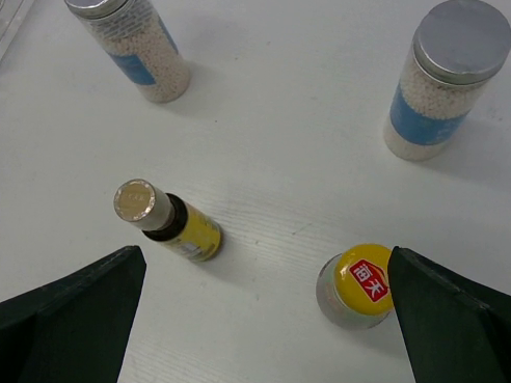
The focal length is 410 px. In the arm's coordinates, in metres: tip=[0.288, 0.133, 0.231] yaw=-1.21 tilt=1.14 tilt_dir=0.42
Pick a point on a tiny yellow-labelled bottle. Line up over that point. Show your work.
Tiny yellow-labelled bottle: at (168, 222)
Going straight down, the gripper lands at: (301, 291)
Offset right in the picture ≈ -0.082 m
Offset up in the picture ≈ 0.041 m
Picture right, in the arm's axes = (cos(yaw), sin(yaw)) = (cos(-1.21), sin(-1.21)) = (0.353, -0.936)
Picture up, in the arm's axes = (-sin(yaw), cos(yaw)) = (0.936, 0.353)
Move = offset right × picture right + offset up × picture up = -0.082 × (0.353, -0.936) + 0.041 × (0.936, 0.353) = (0.009, 0.091) m
Target = tip + move = (0.288, 0.133) + (0.009, 0.091) = (0.297, 0.224) m
Length of the move = √(0.009² + 0.091²) = 0.091 m
Lined up before moving (within 0.02 m)? 0.091 ≥ 0.02, so no
